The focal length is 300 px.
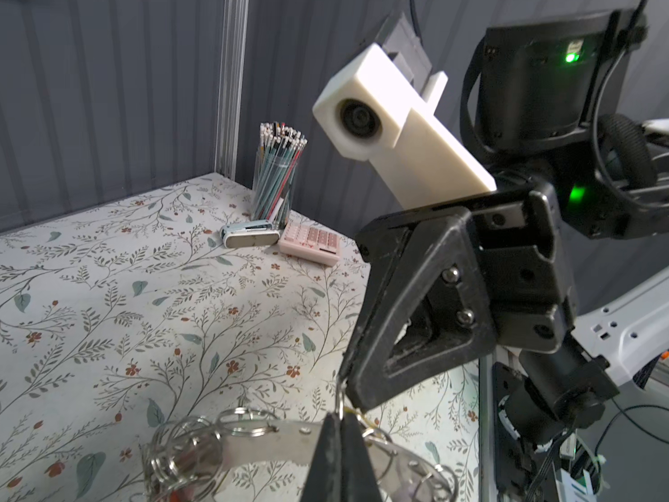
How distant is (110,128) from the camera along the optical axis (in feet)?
1.82

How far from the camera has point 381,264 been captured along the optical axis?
0.472 feet

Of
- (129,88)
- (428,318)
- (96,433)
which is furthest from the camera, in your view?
(129,88)

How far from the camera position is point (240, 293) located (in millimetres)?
480

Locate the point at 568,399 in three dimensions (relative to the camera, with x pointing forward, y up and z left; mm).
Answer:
(324, -152, -256)

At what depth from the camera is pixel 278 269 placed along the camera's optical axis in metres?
0.55

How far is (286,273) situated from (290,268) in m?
0.02

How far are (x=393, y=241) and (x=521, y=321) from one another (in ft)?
0.22

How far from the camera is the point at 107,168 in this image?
1.893ft

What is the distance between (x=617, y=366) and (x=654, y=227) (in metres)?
0.19

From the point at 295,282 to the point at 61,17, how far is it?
0.49 metres

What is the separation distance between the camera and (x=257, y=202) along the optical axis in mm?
635

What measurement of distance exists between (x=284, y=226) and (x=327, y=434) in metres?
0.61

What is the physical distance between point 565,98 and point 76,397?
460 millimetres

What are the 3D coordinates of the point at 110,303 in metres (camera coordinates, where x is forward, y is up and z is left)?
(0.402, -0.066, 0.295)

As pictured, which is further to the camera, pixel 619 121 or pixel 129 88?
pixel 129 88

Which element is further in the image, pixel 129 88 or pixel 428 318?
pixel 129 88

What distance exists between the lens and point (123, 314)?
394 mm

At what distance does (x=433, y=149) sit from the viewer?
13.7 cm

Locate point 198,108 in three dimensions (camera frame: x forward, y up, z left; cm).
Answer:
(70.9, 30.6, 31.2)

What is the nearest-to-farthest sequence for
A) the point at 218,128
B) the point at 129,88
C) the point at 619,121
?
1. the point at 619,121
2. the point at 129,88
3. the point at 218,128

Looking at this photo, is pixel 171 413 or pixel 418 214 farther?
pixel 171 413

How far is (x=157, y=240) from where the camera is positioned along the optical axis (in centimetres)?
52.8
